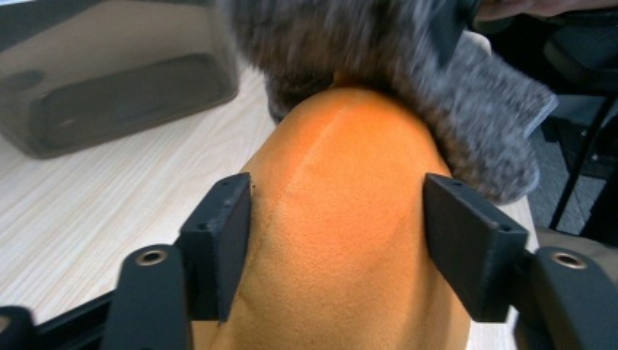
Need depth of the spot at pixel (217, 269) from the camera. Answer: Looking through the camera, the spot at pixel (217, 269) is about 0.065m away.
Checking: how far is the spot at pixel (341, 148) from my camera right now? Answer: From the viewpoint of this photo, the spot at pixel (341, 148) is 0.083m away.
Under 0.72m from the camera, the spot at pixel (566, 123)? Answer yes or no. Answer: no
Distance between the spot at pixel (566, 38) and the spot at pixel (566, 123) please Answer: The distance of the spot at pixel (566, 38) from the spot at pixel (566, 123) is about 1.281m.
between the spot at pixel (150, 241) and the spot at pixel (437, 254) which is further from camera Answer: As for the spot at pixel (150, 241) and the spot at pixel (437, 254), the farther away is the spot at pixel (150, 241).
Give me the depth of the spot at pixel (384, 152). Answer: The range from the camera to the spot at pixel (384, 152) is 0.085m.
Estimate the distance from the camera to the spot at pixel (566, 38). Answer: The depth of the spot at pixel (566, 38) is 0.284m.
